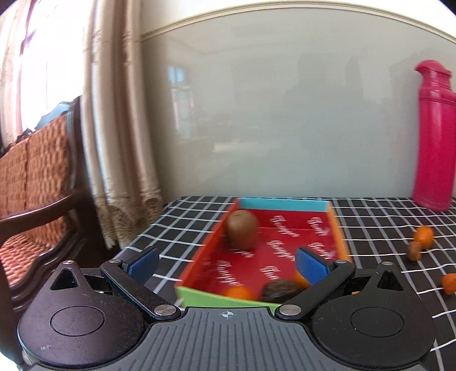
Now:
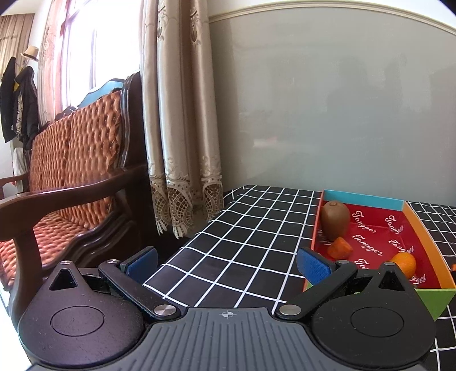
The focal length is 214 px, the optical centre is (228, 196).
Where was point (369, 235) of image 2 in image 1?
[289, 239]
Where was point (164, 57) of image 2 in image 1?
[98, 82]
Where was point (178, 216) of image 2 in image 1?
[122, 231]
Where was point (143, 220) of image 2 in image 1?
[95, 237]
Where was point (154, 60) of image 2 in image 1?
[90, 85]
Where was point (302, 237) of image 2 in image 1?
hidden
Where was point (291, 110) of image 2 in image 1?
[219, 120]
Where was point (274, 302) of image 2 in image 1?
hidden
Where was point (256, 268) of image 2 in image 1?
[165, 279]
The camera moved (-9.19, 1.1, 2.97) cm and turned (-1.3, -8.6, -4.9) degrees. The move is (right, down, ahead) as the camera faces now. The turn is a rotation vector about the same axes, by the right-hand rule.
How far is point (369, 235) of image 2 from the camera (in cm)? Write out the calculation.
In image 1: (289, 239)
Lens distortion: too large to triangulate
Depth ≈ 29.7 cm
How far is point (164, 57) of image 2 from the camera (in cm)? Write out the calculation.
In image 1: (98, 82)
Lens distortion: too large to triangulate
Depth ≈ 44.5 cm
